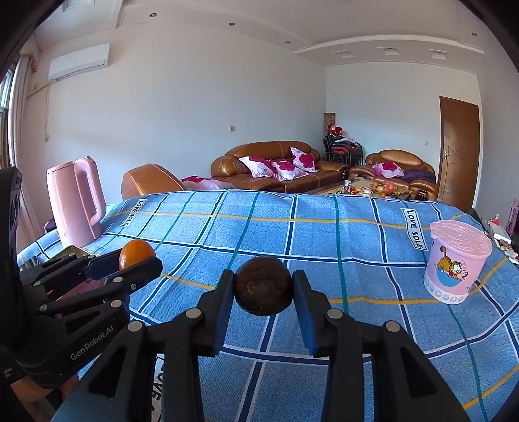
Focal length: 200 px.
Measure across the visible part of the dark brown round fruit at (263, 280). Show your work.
Physical span: about 3.6 cm
Edges: (263, 256), (263, 316)
Span in the image = 316 - 256 = 60 px
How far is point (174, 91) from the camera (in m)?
1.904
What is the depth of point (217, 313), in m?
0.080
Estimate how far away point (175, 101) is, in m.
1.965
